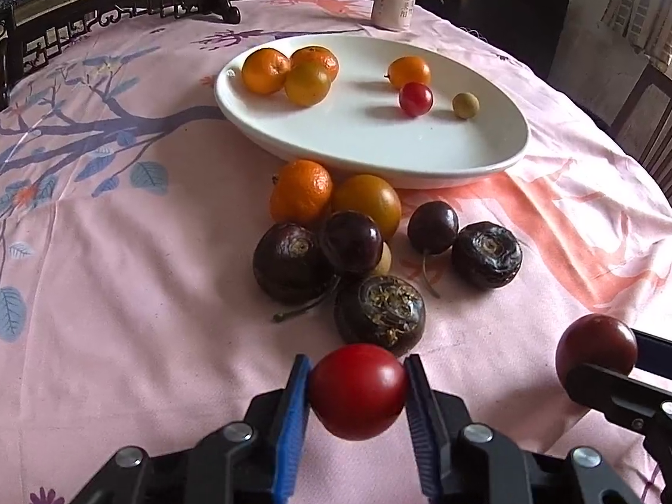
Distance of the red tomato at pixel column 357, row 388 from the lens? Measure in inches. roughly 4.1 inches
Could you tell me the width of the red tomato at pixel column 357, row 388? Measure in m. roughly 0.030 metres
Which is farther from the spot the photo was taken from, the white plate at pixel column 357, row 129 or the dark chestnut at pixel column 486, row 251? the white plate
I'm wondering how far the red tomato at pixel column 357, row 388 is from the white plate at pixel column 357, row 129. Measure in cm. roughly 21.4 centimetres
